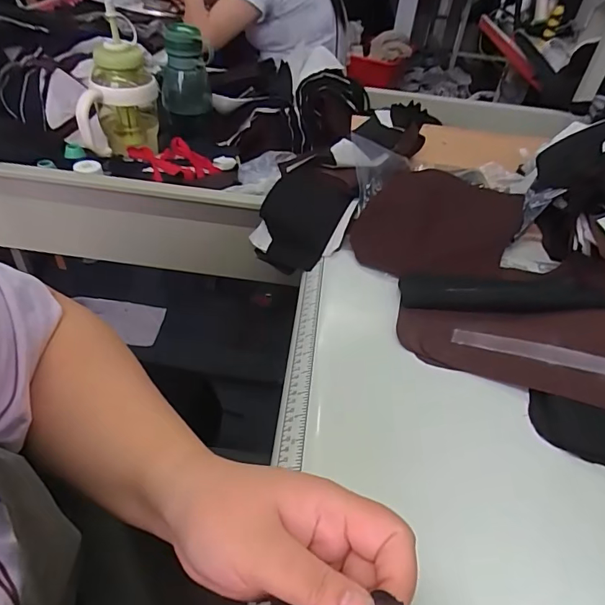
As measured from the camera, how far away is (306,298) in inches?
20.49

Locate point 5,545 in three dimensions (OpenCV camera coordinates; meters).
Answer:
(-0.127, 0.104, 0.188)

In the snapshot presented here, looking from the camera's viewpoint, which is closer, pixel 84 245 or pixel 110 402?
pixel 110 402

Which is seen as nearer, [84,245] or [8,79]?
[84,245]

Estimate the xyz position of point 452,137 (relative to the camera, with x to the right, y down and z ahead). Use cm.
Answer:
(28.6, -31.4, 90.6)

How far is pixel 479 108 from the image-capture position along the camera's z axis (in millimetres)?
1051

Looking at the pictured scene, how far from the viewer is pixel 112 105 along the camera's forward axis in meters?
0.775

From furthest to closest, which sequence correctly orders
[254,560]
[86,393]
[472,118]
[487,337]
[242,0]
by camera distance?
[242,0] → [472,118] → [487,337] → [86,393] → [254,560]

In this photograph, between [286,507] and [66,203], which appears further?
[66,203]

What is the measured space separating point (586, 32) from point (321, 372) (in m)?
1.864

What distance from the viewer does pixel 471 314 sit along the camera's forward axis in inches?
19.35

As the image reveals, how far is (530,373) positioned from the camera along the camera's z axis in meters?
0.428

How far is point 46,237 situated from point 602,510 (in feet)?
2.580

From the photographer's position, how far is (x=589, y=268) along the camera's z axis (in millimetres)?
507

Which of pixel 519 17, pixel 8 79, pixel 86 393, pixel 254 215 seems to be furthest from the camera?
pixel 519 17

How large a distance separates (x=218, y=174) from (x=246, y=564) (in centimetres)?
70.5

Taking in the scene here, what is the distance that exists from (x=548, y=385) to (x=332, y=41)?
1.289 metres

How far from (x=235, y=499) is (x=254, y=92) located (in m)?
0.875

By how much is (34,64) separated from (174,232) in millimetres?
453

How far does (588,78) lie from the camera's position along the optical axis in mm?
1026

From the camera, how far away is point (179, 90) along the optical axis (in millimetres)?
906

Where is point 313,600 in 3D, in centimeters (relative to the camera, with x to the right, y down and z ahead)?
(0.5, 12.3, 18.2)

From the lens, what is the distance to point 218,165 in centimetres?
78.9
